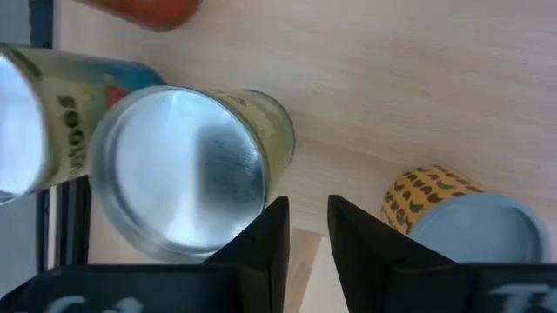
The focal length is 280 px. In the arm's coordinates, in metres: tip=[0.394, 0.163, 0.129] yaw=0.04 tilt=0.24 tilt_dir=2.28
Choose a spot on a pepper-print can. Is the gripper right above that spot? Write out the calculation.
Pepper-print can: pixel (474, 225)
Where the gripper would land: (315, 167)
Gap right in the picture: about 0.079 m
Gap up in the picture: about -0.018 m
Picture right, in the arm's axes = (cos(yaw), sin(yaw)) = (cos(0.04), sin(0.04)) = (0.999, 0.040)
Picture up, in the arm's axes = (-sin(yaw), cos(yaw)) = (-0.040, 0.999)
Move = gap right * picture right + gap up * picture up = 0.079 * (0.999, 0.040) + (-0.018) * (-0.040, 0.999) = (0.080, -0.015) m
Goal = tip + move = (0.394, 0.163) + (0.080, -0.015) = (0.474, 0.148) m
Length of the move = sqrt(0.080^2 + (-0.015)^2) = 0.081 m
Lined up (within 0.02 m)? 0.081 >= 0.02, so no
